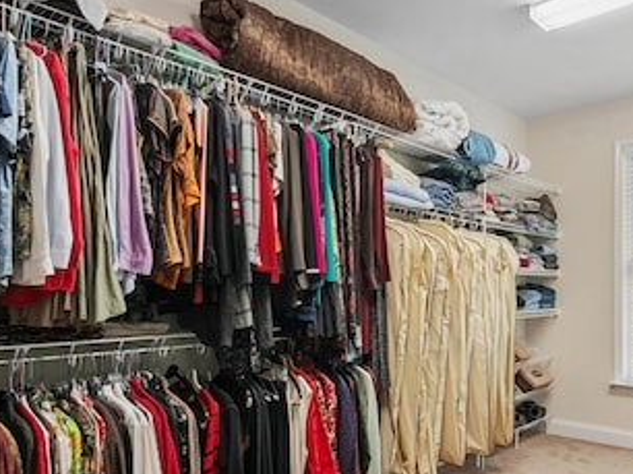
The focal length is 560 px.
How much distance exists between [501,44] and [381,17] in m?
0.77

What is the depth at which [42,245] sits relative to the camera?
1.50m

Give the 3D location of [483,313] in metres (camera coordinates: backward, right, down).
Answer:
(-3.07, 0.97, 0.45)

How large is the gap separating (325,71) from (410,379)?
1504 millimetres

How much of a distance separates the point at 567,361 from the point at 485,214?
1.55m

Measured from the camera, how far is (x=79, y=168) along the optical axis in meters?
1.66

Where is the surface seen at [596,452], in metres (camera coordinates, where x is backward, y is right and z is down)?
(-3.67, 2.02, 1.55)

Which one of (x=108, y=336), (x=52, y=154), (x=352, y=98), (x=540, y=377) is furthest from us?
(x=540, y=377)

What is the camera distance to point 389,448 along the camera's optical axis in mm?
2628

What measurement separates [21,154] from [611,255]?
154 inches

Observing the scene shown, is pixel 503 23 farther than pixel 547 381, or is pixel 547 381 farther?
pixel 547 381

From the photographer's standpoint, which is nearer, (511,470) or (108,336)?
(108,336)

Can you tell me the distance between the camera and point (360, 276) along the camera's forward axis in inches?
95.7

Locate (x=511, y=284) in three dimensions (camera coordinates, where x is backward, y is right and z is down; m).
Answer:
(-3.35, 1.24, 0.30)

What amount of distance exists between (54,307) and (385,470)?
175 centimetres

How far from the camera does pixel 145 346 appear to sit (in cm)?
215

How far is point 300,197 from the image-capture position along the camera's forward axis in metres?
2.13

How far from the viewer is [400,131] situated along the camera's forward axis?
301cm

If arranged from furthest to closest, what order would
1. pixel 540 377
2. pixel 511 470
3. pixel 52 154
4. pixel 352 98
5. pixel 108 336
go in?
pixel 540 377 → pixel 511 470 → pixel 352 98 → pixel 108 336 → pixel 52 154

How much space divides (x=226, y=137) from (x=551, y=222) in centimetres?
317

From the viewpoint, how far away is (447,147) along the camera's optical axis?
10.7ft

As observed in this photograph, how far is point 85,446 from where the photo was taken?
1.61 metres

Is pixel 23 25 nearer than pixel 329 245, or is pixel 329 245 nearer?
pixel 23 25
